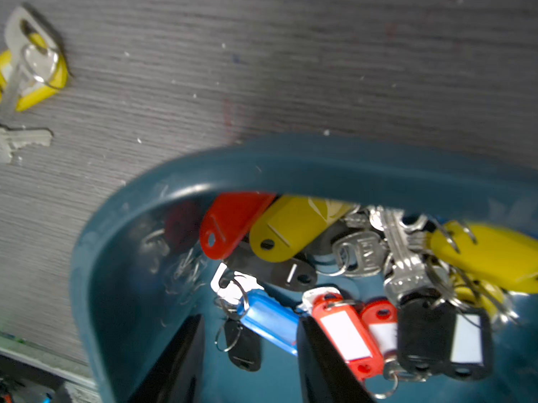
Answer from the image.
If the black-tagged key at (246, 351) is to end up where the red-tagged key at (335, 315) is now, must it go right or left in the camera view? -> right
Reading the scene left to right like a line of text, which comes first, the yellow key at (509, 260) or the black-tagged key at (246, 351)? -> the black-tagged key
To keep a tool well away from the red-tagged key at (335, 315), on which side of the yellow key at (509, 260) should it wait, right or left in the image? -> right
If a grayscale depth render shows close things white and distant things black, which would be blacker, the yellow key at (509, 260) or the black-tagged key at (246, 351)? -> the black-tagged key
